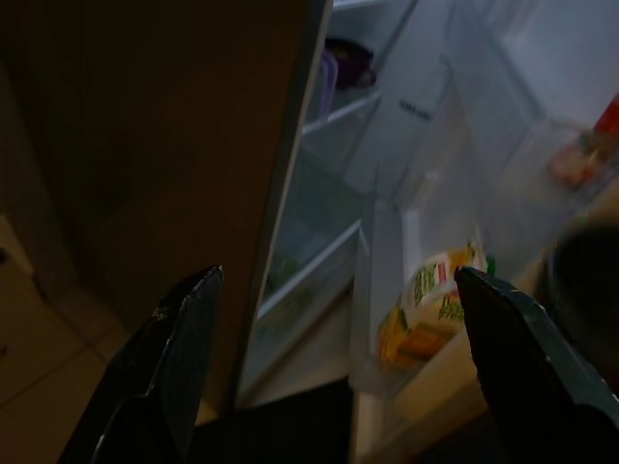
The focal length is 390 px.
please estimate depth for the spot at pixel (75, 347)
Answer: 78.8 cm
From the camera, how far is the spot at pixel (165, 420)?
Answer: 6.8 cm
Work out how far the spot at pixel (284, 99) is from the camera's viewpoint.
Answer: 26.4 cm
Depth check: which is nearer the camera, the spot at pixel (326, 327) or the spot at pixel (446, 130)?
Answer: the spot at pixel (446, 130)
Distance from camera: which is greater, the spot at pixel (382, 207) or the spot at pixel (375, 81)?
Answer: the spot at pixel (382, 207)
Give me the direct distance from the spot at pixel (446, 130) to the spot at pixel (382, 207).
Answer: 22.0 cm
